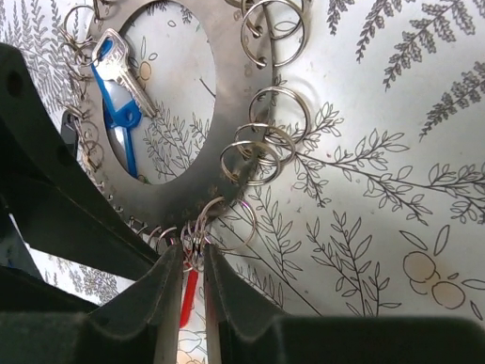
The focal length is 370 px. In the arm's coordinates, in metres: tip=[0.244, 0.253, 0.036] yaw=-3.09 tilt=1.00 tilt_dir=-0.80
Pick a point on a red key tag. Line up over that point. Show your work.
Red key tag: pixel (188, 299)
Going straight down, the gripper lands at: (230, 240)
Gap right in the picture ≈ -0.025 m
Gap up in the picture ≈ -0.036 m
Picture right, in the arm's axes = (cos(yaw), sin(yaw)) = (cos(-3.09), sin(-3.09)) = (-0.999, -0.052)
Picture up, in the arm's axes = (-sin(yaw), cos(yaw)) = (0.052, -0.999)
Move = gap right * picture right + gap up * picture up = -0.025 * (-0.999, -0.052) + (-0.036) * (0.052, -0.999) = (0.023, 0.037) m
New position = tip + move = (0.244, 0.253) + (0.023, 0.037) = (0.267, 0.290) m
Distance to move = sqrt(0.023^2 + 0.037^2) = 0.044 m
Lined up to begin with (within 0.02 m)? 0.044 >= 0.02, so no
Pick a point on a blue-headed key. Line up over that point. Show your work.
Blue-headed key: pixel (116, 107)
Going straight down, the gripper lands at: (230, 240)
Gap right in the picture ≈ -0.079 m
Gap up in the picture ≈ 0.062 m
Picture right, in the arm's axes = (cos(yaw), sin(yaw)) = (cos(-3.09), sin(-3.09)) = (-0.999, -0.052)
Picture up, in the arm's axes = (-sin(yaw), cos(yaw)) = (0.052, -0.999)
Move = gap right * picture right + gap up * picture up = -0.079 * (-0.999, -0.052) + 0.062 * (0.052, -0.999) = (0.082, -0.058) m
New position = tip + move = (0.244, 0.253) + (0.082, -0.058) = (0.326, 0.195) m
Distance to move = sqrt(0.082^2 + (-0.058)^2) = 0.100 m
Lined up to begin with (within 0.02 m)? 0.100 >= 0.02, so no
